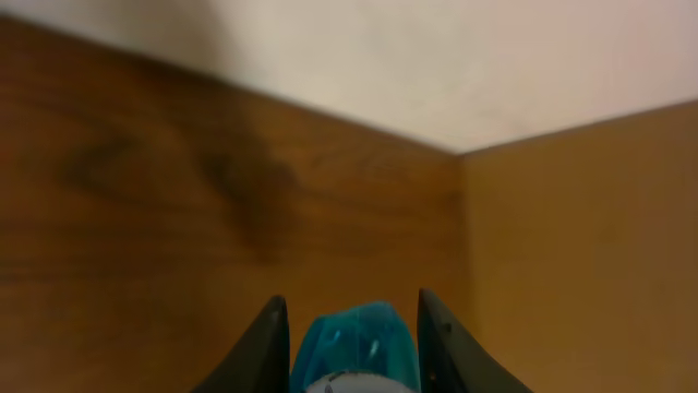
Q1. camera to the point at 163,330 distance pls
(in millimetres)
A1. 246

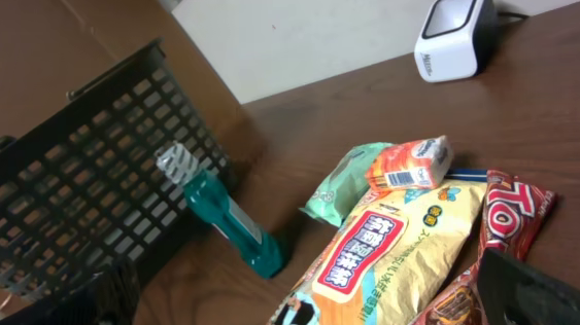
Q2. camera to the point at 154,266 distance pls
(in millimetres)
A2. 534

